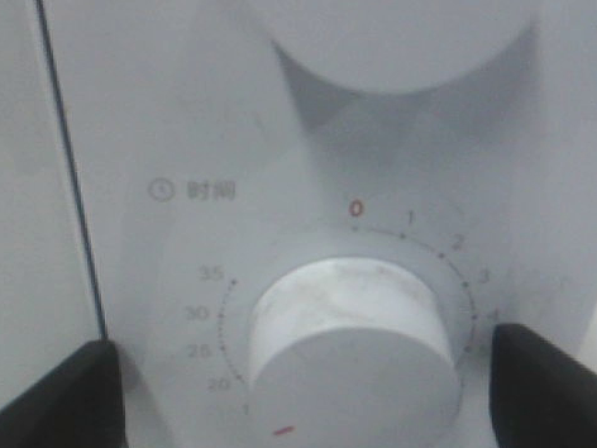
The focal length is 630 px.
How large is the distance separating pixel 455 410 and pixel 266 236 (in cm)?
4.4

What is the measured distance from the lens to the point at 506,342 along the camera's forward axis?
11.3 cm

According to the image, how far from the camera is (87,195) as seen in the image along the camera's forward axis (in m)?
0.101

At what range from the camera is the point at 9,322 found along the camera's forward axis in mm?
115

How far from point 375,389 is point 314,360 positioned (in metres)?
0.012

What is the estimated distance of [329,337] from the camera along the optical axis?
0.099 metres

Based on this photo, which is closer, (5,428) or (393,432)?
(5,428)

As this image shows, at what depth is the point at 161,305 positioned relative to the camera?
4.49 inches

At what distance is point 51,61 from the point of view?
0.293 ft

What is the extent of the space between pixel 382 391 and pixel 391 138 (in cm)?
4.2

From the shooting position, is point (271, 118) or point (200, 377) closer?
point (271, 118)

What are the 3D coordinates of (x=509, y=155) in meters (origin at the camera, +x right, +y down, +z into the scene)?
(0.033, -0.011, 0.100)

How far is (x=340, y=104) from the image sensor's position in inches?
3.70

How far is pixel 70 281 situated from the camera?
0.362 feet

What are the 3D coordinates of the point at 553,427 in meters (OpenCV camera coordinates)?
(0.039, 0.031, 0.097)

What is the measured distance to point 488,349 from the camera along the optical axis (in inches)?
4.91

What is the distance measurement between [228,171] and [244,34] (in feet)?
0.072

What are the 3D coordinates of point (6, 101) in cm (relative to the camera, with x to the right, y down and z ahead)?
(-4.2, -1.8, 9.2)

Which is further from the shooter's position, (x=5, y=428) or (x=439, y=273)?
(x=439, y=273)

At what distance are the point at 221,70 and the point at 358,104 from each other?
0.068ft
